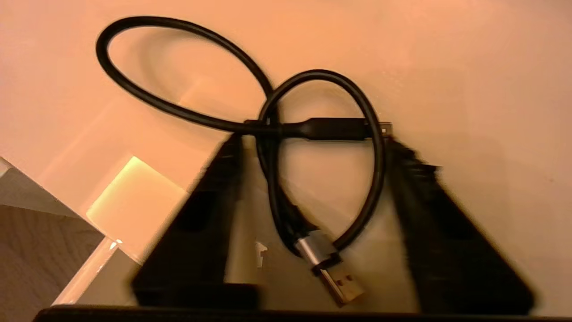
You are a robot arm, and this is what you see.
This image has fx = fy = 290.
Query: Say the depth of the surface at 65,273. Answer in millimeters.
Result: Around 522 millimeters.
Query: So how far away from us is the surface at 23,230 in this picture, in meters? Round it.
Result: Around 0.55 meters.
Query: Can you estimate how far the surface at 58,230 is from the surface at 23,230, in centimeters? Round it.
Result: Around 7 centimeters.
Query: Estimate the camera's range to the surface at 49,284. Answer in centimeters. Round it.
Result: Around 52 centimeters.
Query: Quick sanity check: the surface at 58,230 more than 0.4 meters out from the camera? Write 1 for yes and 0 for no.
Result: 1
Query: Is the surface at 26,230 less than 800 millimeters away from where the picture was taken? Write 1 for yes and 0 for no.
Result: 1
